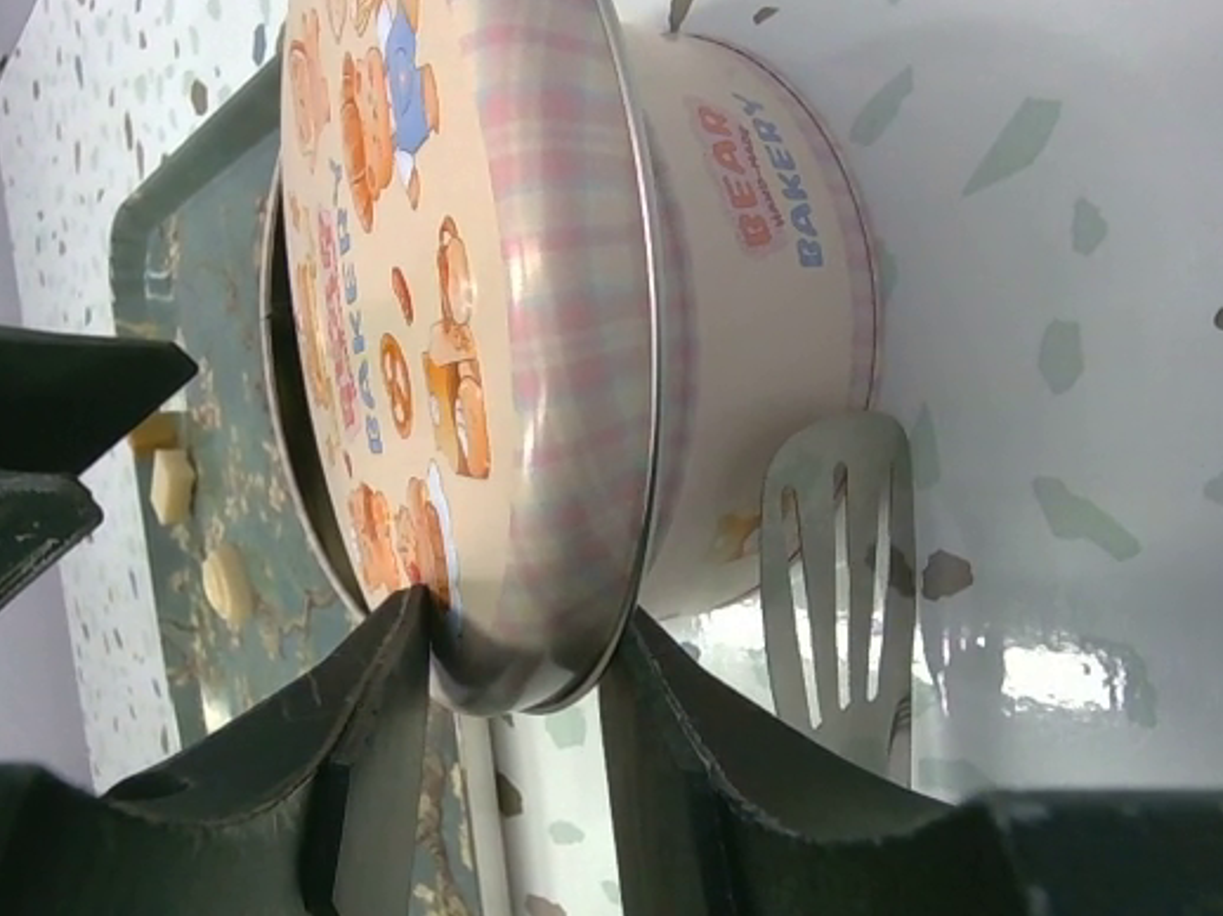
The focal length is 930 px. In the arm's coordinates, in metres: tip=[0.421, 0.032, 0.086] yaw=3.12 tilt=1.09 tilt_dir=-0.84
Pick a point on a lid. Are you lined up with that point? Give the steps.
Lid: pixel (471, 225)
Spot straight below the gripper: (689, 573)
Gap right in the image ≈ 0.022 m (as if seen from straight overhead; perspective puts the point's pixel left of the landing spot)
Gap up in the image ≈ 0.056 m
Image right, in the arm's axes = (cos(yaw), sin(yaw)) = (cos(3.12), sin(3.12)) = (-1.000, 0.022)
Image up, in the arm's axes = (-sin(yaw), cos(yaw)) = (-0.022, -1.000)
Move = gap right × image right + gap up × image up = 0.022 × (-1.000, 0.022) + 0.056 × (-0.022, -1.000) = (-0.023, -0.056) m
New position = tip + move = (0.421, 0.032) + (-0.023, -0.056) = (0.398, -0.024) m
Length of the move = √((-0.023)² + (-0.056)²) = 0.061 m
Lined up (within 0.02 m)? 0.061 ≥ 0.02, so no
